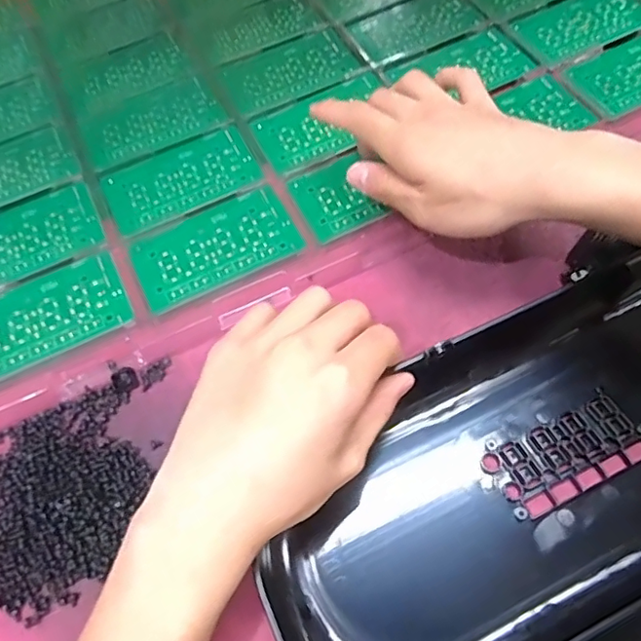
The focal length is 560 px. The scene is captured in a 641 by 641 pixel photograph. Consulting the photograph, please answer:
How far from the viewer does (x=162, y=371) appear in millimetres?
338

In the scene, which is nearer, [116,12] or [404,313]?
[404,313]

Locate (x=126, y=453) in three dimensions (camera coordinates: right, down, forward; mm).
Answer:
(-108, 74, 312)

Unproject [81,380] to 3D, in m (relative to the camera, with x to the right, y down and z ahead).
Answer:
(-0.142, 0.035, 0.332)

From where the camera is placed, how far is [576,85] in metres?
0.420

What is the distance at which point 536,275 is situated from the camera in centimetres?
36.0

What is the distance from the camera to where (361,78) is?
43.9 cm

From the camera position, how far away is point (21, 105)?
1.469 ft

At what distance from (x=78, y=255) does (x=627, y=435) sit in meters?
0.347

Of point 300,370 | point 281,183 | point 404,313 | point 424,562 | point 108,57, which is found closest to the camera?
point 300,370

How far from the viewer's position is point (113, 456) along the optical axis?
0.311m

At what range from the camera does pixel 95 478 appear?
0.302m

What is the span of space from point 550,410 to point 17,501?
291mm

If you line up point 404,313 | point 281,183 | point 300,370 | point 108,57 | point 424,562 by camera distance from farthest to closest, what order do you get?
point 108,57
point 281,183
point 404,313
point 424,562
point 300,370

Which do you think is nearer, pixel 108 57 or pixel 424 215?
pixel 424 215

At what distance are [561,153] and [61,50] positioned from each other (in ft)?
1.398

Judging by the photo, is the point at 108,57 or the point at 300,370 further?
the point at 108,57

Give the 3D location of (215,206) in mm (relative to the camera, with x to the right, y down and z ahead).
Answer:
(-72, -79, 385)

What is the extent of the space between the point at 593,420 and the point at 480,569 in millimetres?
102

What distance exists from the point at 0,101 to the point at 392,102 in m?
0.323

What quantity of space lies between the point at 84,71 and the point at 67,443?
320 mm

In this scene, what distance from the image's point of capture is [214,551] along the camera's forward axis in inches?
8.67

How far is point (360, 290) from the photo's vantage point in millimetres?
359
